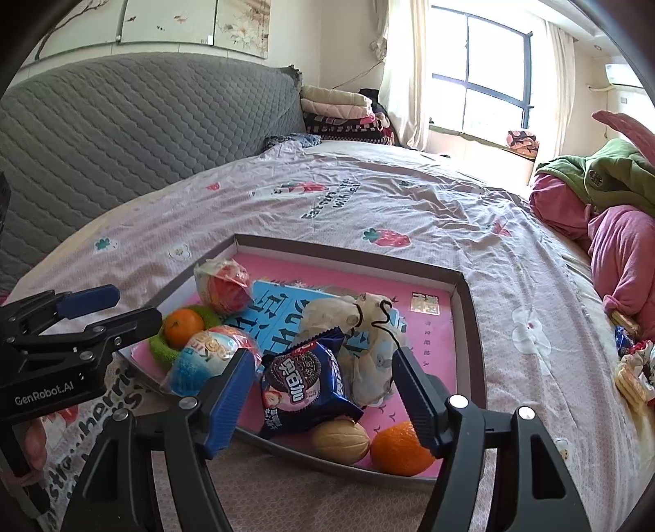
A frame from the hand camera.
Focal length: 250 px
Operator: Depth reading at the spot at pixel (431, 124)? I need it in inches.
Robot: 83.5 inches
Operator: Given the spot at pixel (399, 325) and the spot at pixel (531, 199), return the one farther from the camera.
Robot: The spot at pixel (531, 199)
Operator: Which object lies further away from the lens, the spot at pixel (400, 95) or the spot at pixel (439, 363)?
Robot: The spot at pixel (400, 95)
Operator: For this image, determine the depth of the spot at pixel (174, 336). I need it in inches.
Robot: 7.2 inches
Operator: Looking at this photo, what's the depth of the spot at pixel (526, 168)? I need it in inches.
Robot: 73.0 inches
Operator: Calculate the distance from the spot at pixel (439, 363) to the spot at pixel (399, 325). I need it in inches.
Robot: 2.2 inches
Operator: From the spot at pixel (531, 199), how far is the spot at pixel (400, 95)? I need it in inches.
Robot: 78.5 inches
